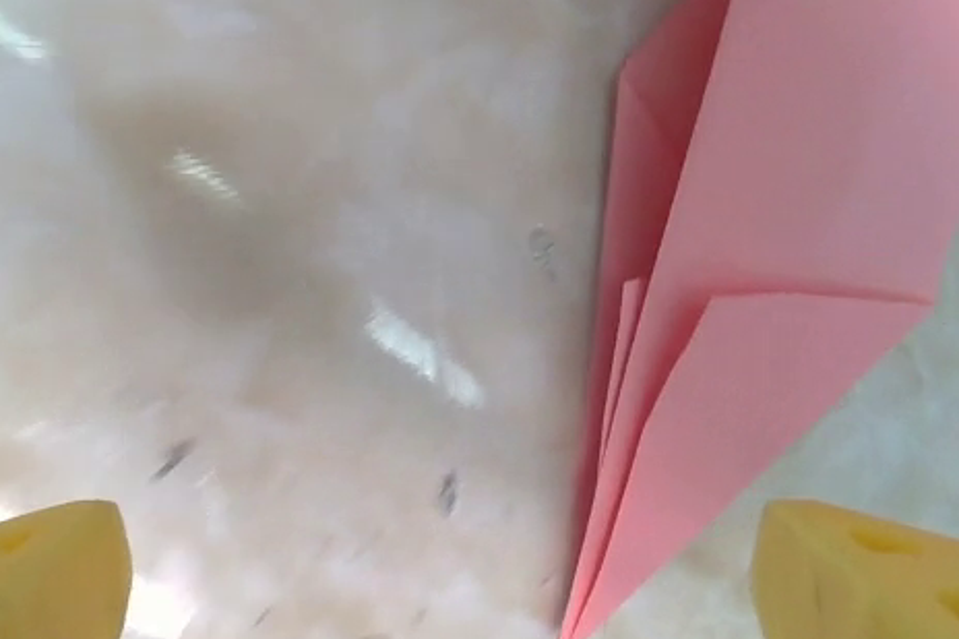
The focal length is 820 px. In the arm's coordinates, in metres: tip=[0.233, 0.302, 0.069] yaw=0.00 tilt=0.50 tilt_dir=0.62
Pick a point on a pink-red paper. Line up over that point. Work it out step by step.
Pink-red paper: pixel (813, 110)
Spot straight below the gripper: (292, 361)
Gap right in the picture ≈ 0.107 m
Gap up in the picture ≈ 0.047 m
Picture right, in the arm's axes = (cos(yaw), sin(yaw)) = (cos(0.00), sin(0.00)) = (1.000, 0.000)
Picture up, in the arm's axes = (-sin(yaw), cos(yaw)) = (0.000, 1.000)
Move = gap right * picture right + gap up * picture up = 0.107 * (1.000, 0.000) + 0.047 * (0.000, 1.000) = (0.107, 0.047) m
Goal = tip + move = (0.233, 0.302) + (0.107, 0.047) = (0.340, 0.349) m
Length of the move = sqrt(0.107^2 + 0.047^2) = 0.117 m
Already lined up (within 0.02 m)? 0.117 >= 0.02, so no
